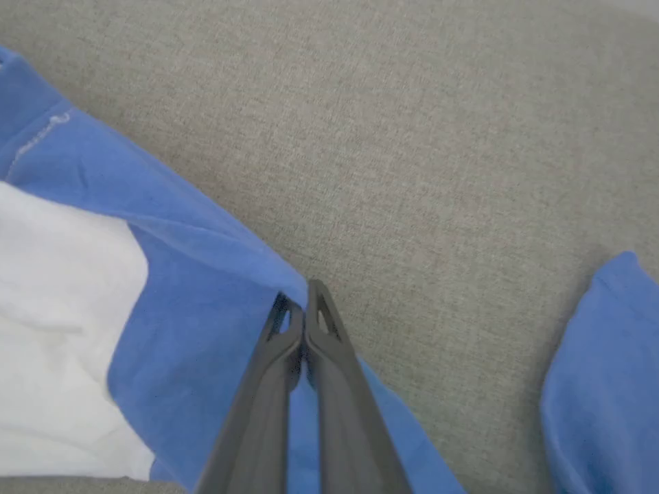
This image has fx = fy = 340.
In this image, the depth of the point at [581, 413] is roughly 0.15 metres.
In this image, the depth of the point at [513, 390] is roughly 0.15 metres.
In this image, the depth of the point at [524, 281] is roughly 0.17 metres.
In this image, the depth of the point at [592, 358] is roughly 0.15 metres.
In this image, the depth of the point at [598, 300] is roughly 0.16 metres.
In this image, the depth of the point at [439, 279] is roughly 0.16 metres.
